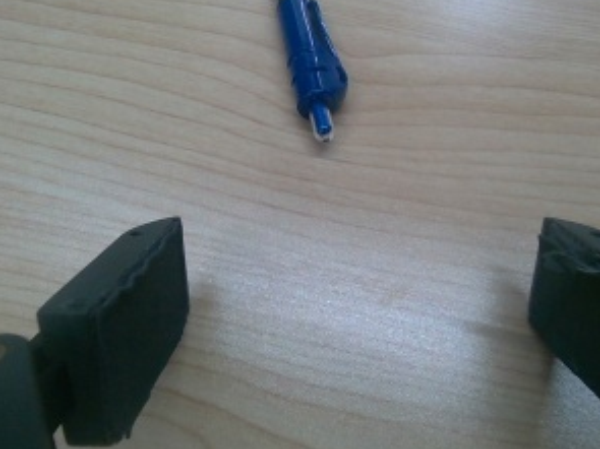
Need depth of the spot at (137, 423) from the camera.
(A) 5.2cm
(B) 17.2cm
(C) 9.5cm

C

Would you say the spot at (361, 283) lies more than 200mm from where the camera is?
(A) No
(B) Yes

A

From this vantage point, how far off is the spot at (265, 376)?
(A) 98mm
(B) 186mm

A

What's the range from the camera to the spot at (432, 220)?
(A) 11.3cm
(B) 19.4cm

A

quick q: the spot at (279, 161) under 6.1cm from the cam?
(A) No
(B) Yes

A

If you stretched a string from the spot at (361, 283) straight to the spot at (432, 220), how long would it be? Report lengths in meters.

0.025m

